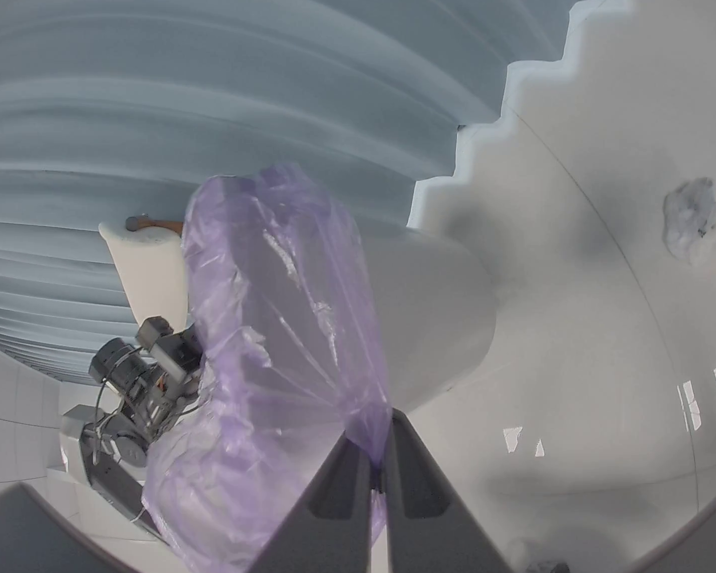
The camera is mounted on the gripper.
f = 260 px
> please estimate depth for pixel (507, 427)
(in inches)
Approximately 16.9 in.
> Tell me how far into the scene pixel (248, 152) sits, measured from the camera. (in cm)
Approximately 50.2 cm.
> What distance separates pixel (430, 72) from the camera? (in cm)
Approximately 38.0 cm.
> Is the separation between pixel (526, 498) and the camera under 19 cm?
No.
